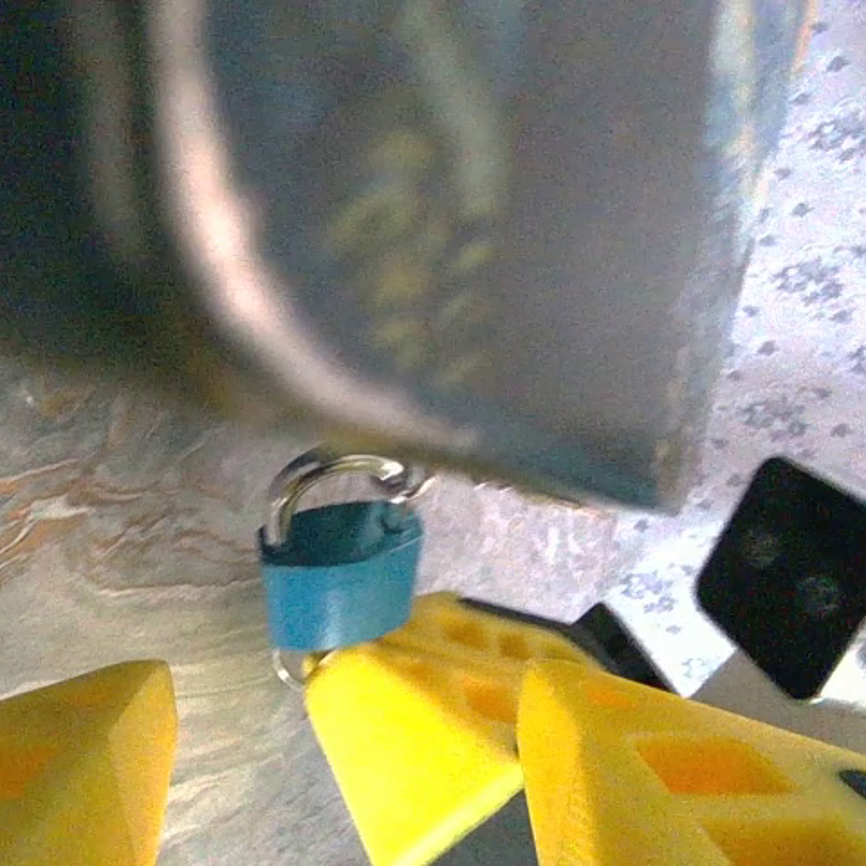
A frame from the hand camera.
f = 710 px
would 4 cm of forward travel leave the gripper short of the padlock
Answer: no
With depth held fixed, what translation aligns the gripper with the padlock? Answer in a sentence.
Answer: To point right at the padlock, I need to shift 0.1 cm to the left and 0.5 cm up.
